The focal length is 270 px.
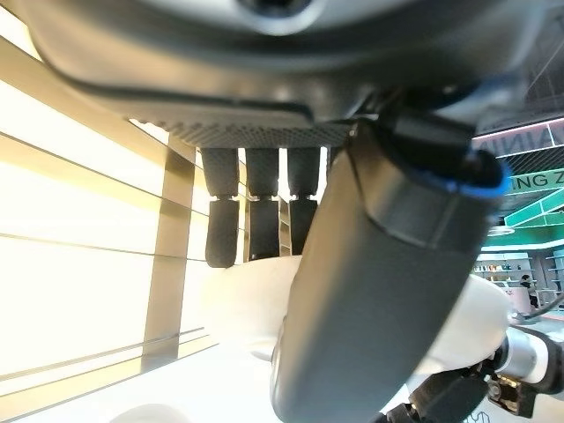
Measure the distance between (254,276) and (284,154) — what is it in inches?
2.40

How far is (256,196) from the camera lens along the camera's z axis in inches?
5.44

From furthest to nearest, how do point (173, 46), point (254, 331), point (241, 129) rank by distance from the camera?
point (254, 331) → point (241, 129) → point (173, 46)

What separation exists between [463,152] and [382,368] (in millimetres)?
58

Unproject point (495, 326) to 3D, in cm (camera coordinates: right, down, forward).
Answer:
(8.8, 4.4, 11.6)

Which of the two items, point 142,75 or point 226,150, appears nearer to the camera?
point 142,75

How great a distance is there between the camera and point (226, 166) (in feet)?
0.401

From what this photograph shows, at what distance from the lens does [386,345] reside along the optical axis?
0.070 meters

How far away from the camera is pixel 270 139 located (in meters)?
0.086

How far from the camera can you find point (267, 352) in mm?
110

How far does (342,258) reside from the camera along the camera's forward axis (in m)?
0.063

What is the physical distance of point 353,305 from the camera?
66 millimetres

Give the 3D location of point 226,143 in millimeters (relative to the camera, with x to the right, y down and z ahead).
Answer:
(-23, -27, 89)

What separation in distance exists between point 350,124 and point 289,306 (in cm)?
6.0

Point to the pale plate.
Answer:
(239,308)

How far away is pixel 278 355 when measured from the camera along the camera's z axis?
0.308 feet

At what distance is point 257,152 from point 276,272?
0.170ft

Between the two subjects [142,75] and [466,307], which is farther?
[466,307]
